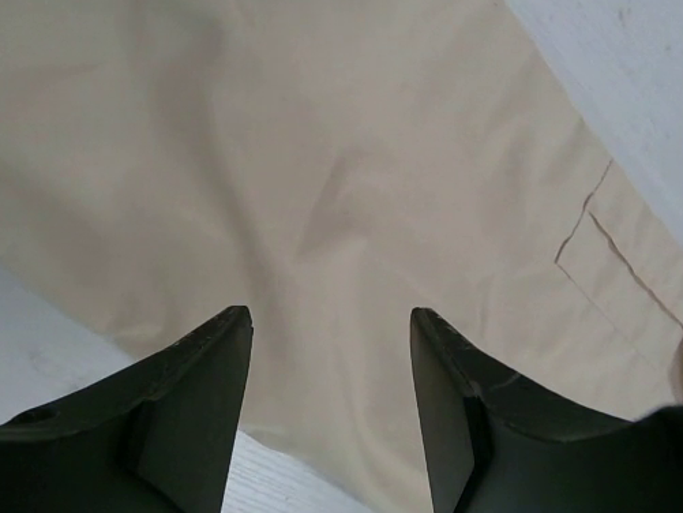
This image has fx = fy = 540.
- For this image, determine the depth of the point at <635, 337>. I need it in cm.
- about 34.4cm
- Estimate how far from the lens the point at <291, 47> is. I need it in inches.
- about 9.2in
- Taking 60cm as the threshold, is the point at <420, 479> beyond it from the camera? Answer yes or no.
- no
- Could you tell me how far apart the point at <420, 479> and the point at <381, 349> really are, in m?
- about 0.088m
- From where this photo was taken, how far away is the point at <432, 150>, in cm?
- about 26.6cm
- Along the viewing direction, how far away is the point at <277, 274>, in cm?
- about 25.0cm
